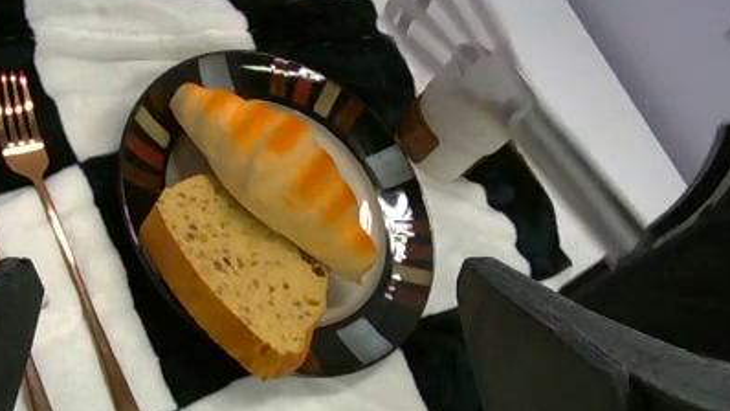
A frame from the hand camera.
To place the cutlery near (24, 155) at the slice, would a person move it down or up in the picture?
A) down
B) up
A
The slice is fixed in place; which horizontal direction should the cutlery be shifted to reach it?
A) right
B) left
A
